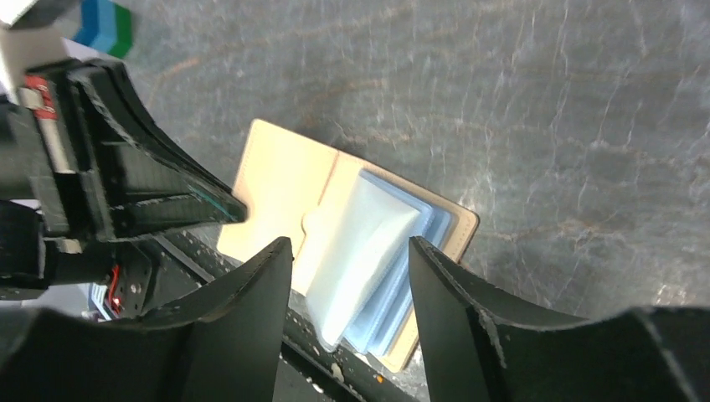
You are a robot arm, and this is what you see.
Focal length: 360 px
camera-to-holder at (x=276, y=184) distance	24.4 cm
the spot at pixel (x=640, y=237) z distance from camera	15.4 cm
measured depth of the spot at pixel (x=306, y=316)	26.2 cm
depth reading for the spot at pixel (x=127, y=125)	19.8 cm
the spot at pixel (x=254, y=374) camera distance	9.2 cm
